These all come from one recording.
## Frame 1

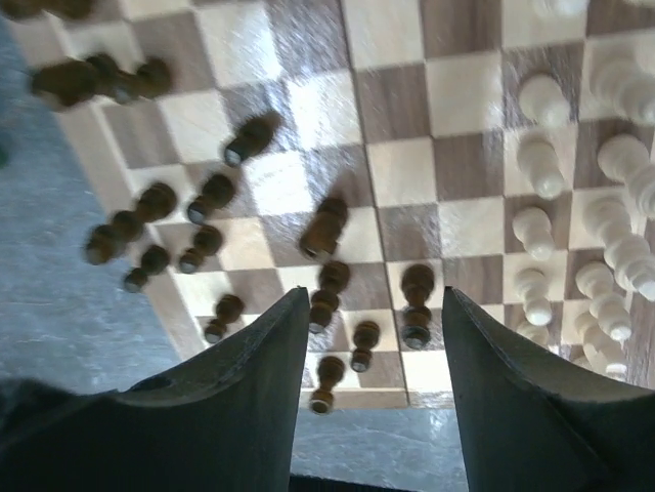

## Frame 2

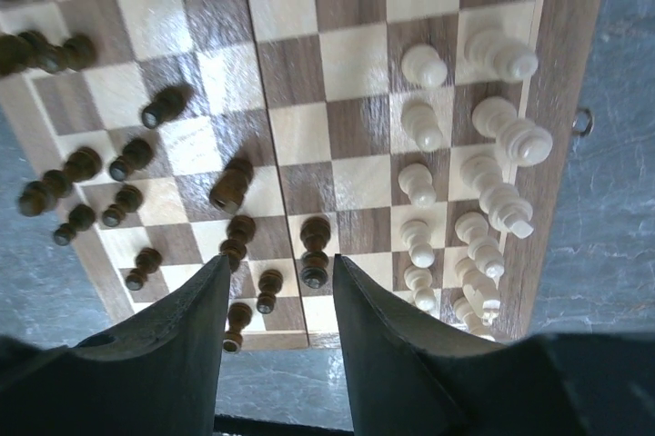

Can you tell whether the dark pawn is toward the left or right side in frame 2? Left
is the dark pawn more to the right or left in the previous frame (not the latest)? Left
